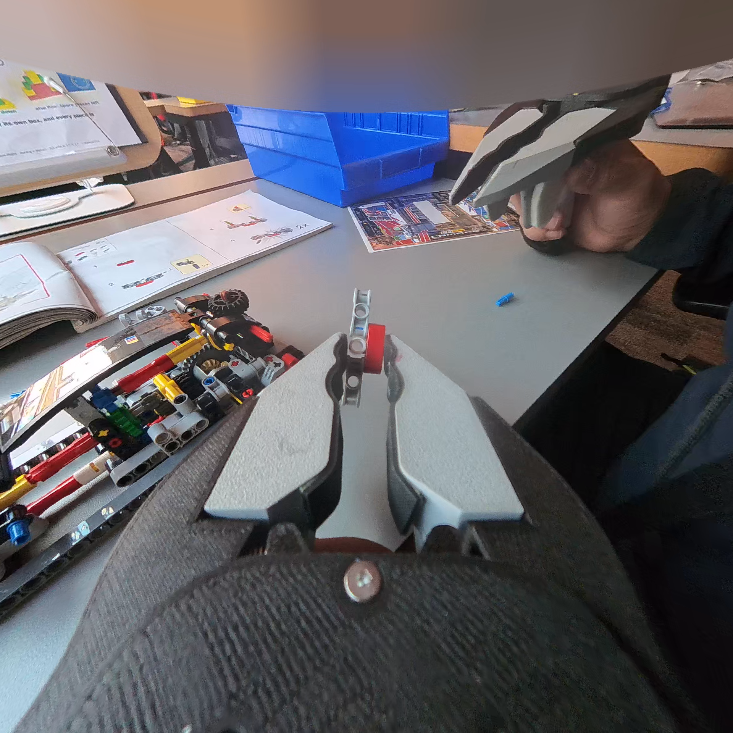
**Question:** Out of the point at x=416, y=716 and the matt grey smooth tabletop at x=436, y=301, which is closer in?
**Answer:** the point at x=416, y=716

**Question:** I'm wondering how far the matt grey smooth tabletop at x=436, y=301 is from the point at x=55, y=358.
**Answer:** ~29.0 cm

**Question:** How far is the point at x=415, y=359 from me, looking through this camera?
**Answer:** ~11.2 cm

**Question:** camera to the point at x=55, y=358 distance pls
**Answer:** ~22.5 cm

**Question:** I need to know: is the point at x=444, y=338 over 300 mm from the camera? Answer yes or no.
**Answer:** no

